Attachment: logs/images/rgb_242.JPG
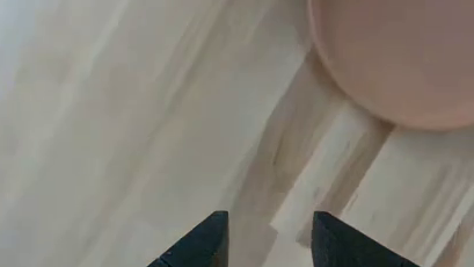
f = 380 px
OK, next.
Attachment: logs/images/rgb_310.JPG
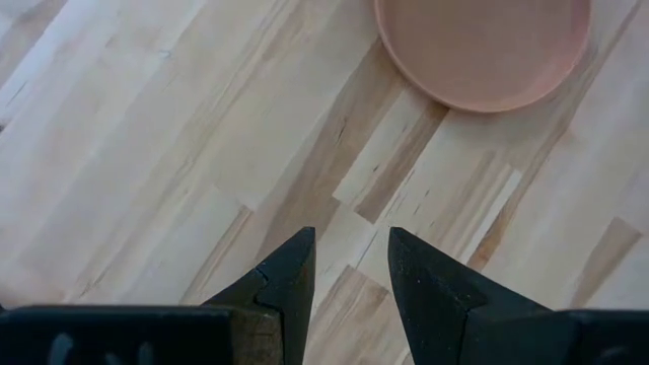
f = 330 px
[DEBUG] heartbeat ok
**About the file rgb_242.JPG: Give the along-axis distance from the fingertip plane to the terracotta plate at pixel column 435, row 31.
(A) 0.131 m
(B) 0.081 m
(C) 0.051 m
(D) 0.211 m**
(D)

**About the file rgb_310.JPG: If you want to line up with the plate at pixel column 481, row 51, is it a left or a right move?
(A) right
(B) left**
(A)

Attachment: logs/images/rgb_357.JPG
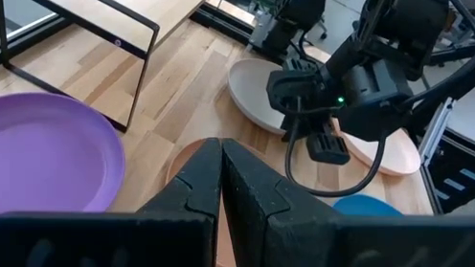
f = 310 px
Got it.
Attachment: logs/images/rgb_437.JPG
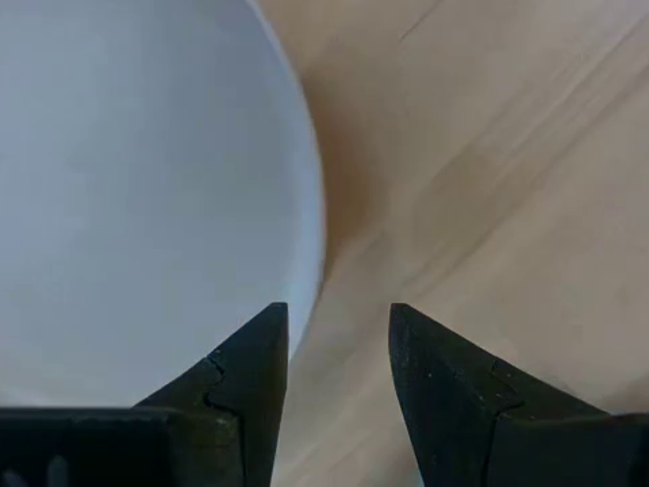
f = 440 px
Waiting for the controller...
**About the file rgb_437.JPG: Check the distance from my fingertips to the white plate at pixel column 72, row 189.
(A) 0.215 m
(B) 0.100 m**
(B)

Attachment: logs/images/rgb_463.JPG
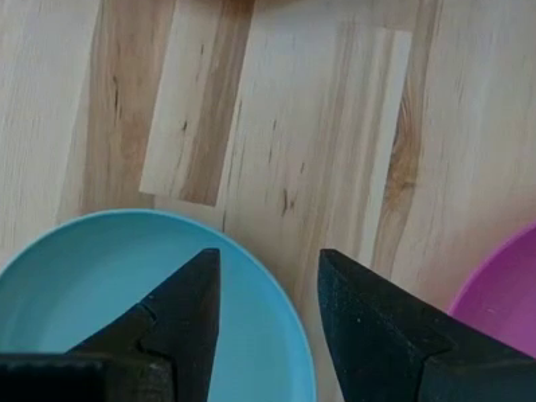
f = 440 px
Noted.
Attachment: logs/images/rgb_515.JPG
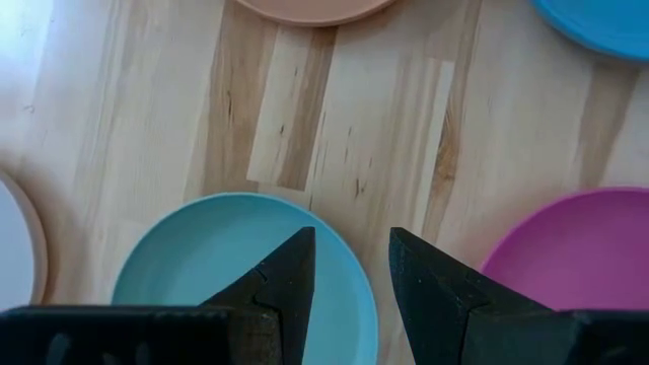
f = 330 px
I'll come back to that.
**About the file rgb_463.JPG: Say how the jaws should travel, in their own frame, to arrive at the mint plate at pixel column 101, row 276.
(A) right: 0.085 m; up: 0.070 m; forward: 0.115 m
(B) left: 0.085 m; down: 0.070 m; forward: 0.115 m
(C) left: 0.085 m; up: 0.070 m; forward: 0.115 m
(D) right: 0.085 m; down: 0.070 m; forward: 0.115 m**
(B)

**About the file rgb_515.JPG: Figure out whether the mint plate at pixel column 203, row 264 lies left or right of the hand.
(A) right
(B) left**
(B)

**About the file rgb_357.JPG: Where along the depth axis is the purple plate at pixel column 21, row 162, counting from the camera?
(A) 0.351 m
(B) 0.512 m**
(A)

